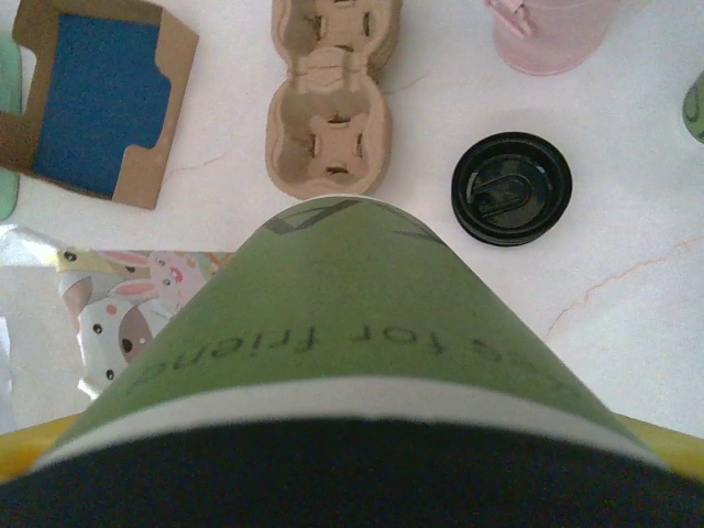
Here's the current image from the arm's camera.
the round black plastic lid at pixel (512,180) depth: 14.0 inches.
the brown pulp cup carrier at pixel (328,129) depth: 15.7 inches.
breadth of the round black plastic lid at pixel (512,180): 3.5 inches.
